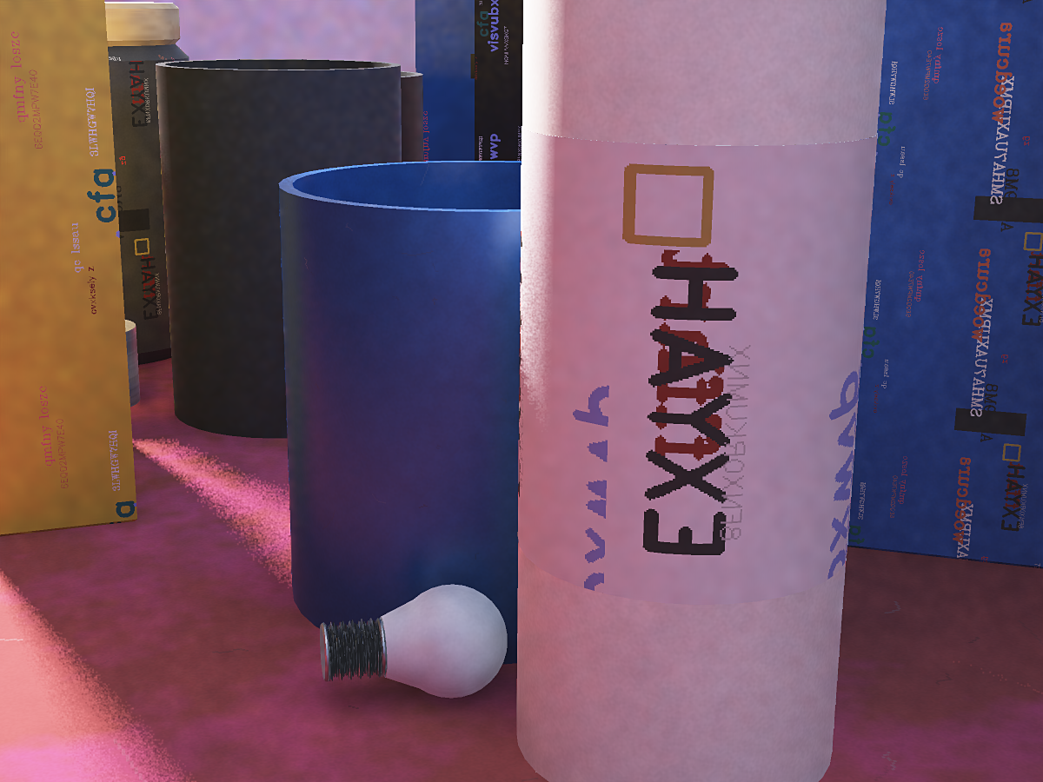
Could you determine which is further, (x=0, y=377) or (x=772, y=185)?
(x=0, y=377)

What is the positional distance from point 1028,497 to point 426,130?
15.59 inches

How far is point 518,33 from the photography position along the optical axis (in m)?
0.563

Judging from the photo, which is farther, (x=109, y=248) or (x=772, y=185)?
(x=109, y=248)

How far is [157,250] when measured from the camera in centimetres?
54.3

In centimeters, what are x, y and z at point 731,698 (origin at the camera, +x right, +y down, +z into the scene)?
(3.5, 5.2, 24.5)

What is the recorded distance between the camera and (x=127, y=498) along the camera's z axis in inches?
15.21

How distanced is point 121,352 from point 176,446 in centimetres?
8.3

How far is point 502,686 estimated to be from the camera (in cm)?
29.8

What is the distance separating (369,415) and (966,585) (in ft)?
0.507

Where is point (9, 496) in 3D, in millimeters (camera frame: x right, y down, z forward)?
(-132, 27, 375)

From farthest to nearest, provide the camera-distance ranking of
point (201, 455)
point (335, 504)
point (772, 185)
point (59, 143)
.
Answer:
1. point (201, 455)
2. point (59, 143)
3. point (335, 504)
4. point (772, 185)

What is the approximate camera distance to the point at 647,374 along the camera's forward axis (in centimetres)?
23.1

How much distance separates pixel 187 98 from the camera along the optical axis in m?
0.443

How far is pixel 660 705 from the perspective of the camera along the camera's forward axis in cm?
24.5

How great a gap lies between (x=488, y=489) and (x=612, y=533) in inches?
2.41

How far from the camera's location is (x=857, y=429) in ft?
1.205
